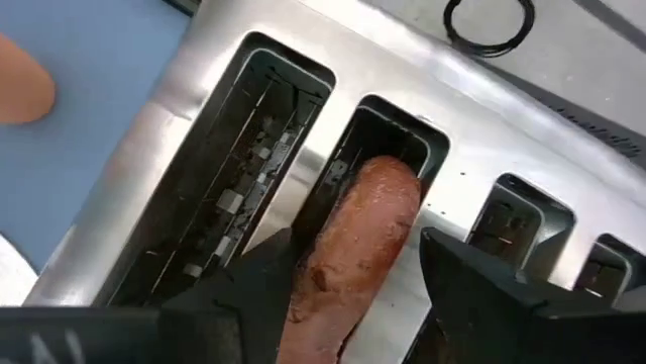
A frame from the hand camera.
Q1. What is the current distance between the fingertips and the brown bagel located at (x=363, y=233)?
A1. The gap is 0.4 cm.

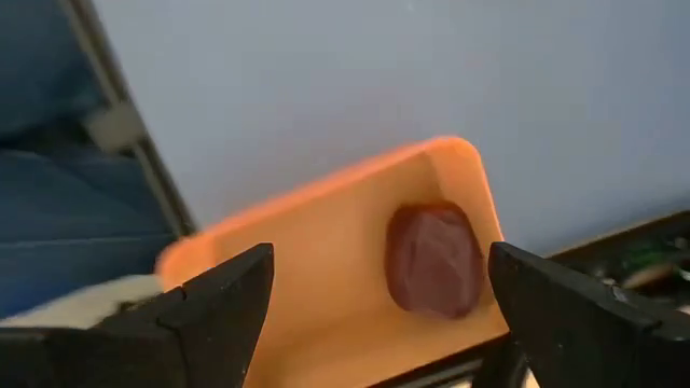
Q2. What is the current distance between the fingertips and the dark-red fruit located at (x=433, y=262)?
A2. The gap is 13.7 cm.

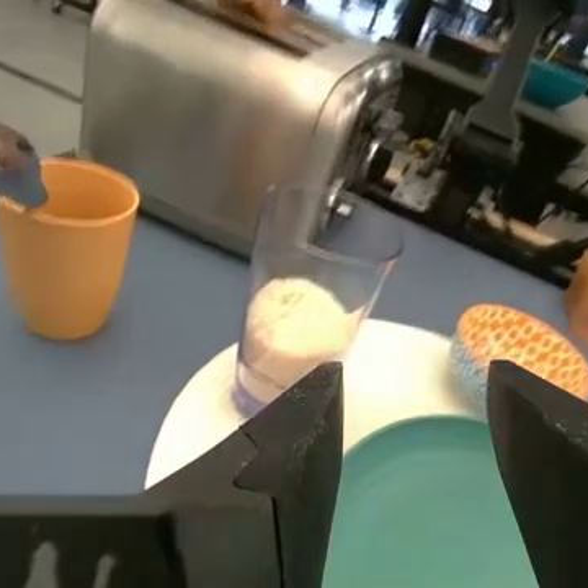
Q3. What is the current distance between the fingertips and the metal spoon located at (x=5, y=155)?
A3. The gap is 25.5 cm.

